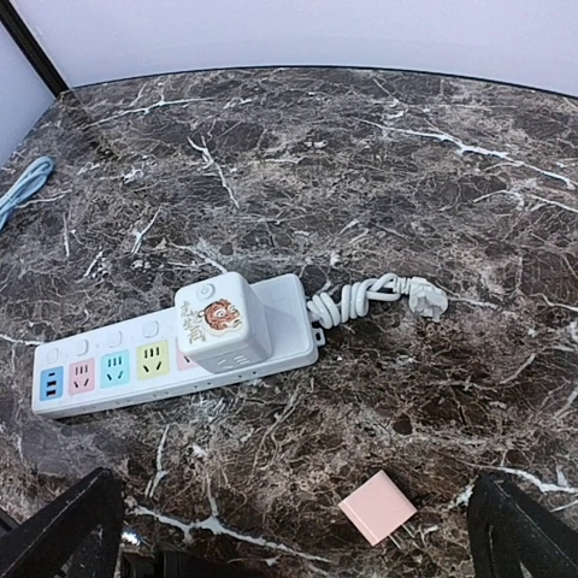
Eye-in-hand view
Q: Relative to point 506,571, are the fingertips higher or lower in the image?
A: higher
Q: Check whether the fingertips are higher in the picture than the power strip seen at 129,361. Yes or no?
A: no
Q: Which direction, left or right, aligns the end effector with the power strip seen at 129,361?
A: left
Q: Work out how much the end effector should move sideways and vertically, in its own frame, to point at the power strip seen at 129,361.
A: left by 6.1 inches, then down by 5.0 inches
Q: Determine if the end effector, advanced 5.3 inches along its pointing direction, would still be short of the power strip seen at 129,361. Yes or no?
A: yes
